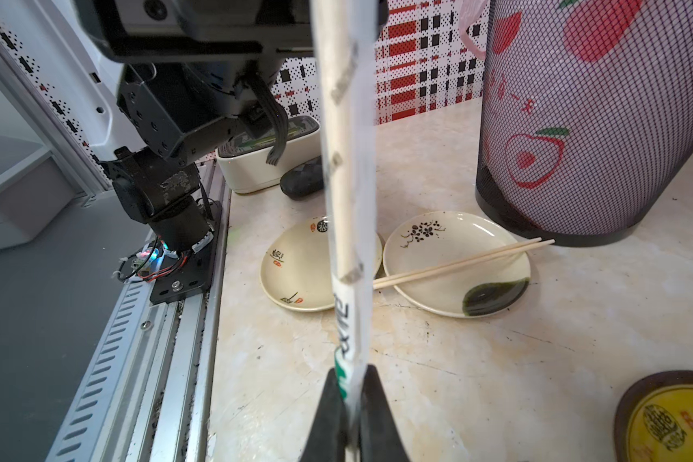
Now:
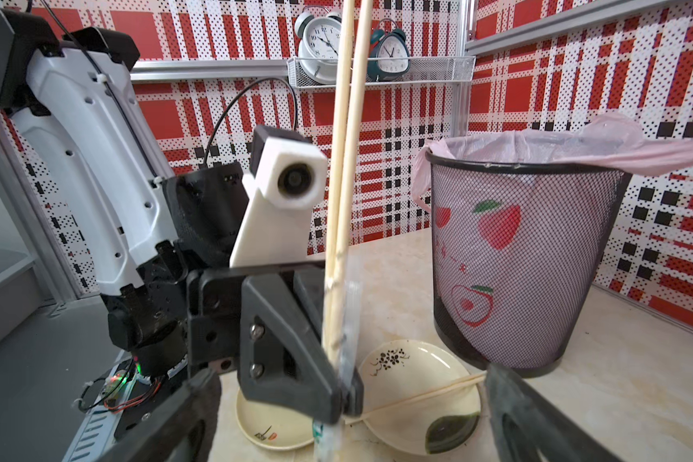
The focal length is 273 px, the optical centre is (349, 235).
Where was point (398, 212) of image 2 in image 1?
[434, 82]
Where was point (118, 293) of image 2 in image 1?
[113, 157]
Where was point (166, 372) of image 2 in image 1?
[190, 247]
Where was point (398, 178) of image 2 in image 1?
[436, 33]
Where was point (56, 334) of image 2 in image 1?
[91, 221]
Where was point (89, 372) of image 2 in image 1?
[124, 251]
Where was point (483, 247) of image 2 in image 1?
[566, 65]
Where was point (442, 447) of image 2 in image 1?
[481, 311]
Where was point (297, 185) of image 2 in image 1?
moved
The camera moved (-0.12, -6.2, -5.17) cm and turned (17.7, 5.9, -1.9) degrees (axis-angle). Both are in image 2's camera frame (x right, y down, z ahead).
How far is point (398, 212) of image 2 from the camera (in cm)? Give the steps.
In image 1: (434, 82)
Lens distortion: small, but non-square pixels can throw off triangulation
Estimated depth ≈ 86.2 cm
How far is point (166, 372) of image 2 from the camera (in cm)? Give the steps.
In image 1: (190, 247)
Lens distortion: small, but non-square pixels can throw off triangulation
Estimated depth ≈ 38.8 cm
